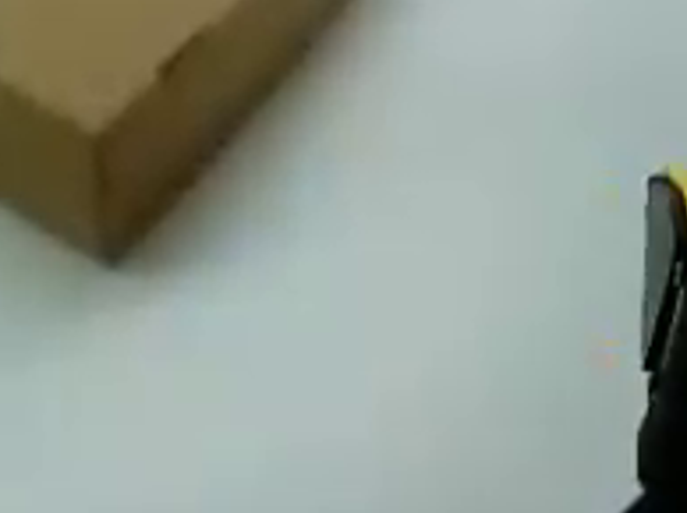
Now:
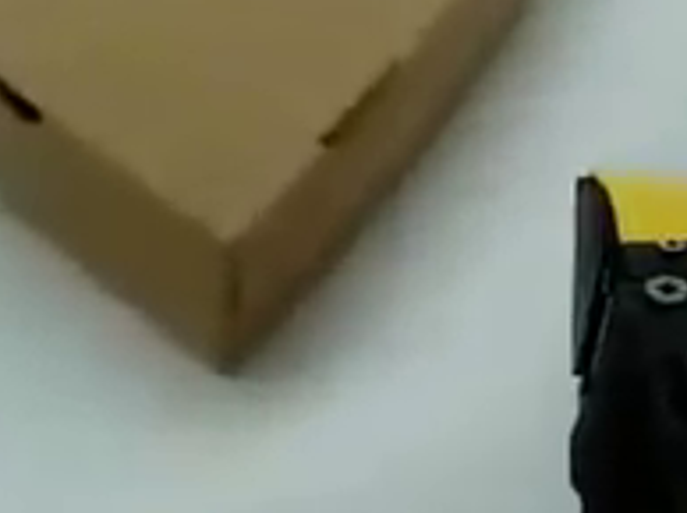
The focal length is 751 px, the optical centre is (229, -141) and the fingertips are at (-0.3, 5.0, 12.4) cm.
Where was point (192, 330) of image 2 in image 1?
[79, 228]
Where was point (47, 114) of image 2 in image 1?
out of view
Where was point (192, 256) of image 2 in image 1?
[72, 152]
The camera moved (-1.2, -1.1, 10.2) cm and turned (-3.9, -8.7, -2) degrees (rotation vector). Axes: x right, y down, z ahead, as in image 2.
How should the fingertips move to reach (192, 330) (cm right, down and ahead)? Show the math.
Match in image 1: (79, 228)
Lens distortion: too large to triangulate
Depth ≈ 20.0 cm
Right of the camera ≈ -1.1 cm
Down from the camera ≈ 14.7 cm
Offset = (right, down, depth) − fingertips = (-1.1, 14.7, 20.0) − (-0.3, 5.0, 12.4) = (-0.8, 9.7, 7.6) cm
Is that point where the fingertips would close? no
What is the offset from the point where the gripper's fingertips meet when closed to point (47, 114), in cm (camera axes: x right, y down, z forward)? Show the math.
Match in image 1: out of view, so can't triangulate
Depth ≈ 19.7 cm
Right of the camera ≈ -5.1 cm
Down from the camera ≈ 7.1 cm
Offset = (right, down, depth) − fingertips = (-5.1, 7.1, 19.7) − (-0.3, 5.0, 12.4) = (-4.8, 2.1, 7.3) cm
Is that point where the fingertips would close? no
